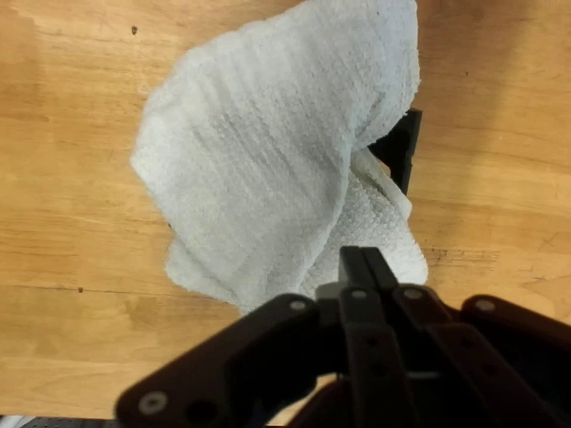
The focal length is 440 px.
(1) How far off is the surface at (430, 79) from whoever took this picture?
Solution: around 35.9 cm
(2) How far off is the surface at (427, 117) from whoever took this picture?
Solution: around 36.9 cm
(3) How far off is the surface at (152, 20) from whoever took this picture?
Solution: around 33.2 cm
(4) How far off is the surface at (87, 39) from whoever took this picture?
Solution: around 33.4 cm
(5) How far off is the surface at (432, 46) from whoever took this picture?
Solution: around 35.0 cm
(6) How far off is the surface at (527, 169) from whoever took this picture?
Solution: around 39.1 cm
